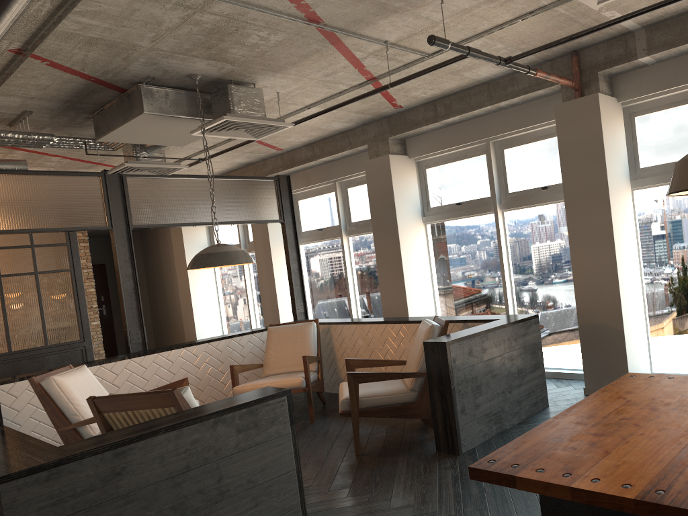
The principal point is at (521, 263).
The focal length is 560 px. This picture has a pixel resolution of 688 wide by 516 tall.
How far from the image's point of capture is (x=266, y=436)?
2.88 meters

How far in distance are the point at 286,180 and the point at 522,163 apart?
359cm

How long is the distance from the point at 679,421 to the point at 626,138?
12.5ft

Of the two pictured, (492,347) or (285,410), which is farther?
(492,347)

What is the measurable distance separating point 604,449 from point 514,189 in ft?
15.1

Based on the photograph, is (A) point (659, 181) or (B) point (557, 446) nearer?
(B) point (557, 446)

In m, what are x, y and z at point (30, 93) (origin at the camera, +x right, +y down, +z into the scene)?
(-3.91, -1.35, 4.45)

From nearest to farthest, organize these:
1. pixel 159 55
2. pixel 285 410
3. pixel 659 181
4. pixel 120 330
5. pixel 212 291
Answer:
pixel 285 410 → pixel 159 55 → pixel 659 181 → pixel 212 291 → pixel 120 330

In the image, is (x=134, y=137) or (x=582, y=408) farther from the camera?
(x=134, y=137)

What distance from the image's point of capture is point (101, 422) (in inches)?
121

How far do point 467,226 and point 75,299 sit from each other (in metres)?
4.64

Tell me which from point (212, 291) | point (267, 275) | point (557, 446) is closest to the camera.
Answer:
point (557, 446)

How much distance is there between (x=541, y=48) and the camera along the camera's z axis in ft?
12.5

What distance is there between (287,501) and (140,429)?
83cm

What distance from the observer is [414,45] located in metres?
4.39

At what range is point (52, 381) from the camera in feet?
13.6

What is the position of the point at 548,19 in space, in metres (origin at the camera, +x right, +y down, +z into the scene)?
(0.20, -1.83, 4.18)

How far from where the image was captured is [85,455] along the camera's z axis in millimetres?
2278

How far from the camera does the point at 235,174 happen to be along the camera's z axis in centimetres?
870

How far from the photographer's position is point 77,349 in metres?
6.50

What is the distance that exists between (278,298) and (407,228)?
114 inches

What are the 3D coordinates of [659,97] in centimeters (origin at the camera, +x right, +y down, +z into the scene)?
(123, -149, 500)

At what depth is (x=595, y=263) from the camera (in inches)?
196
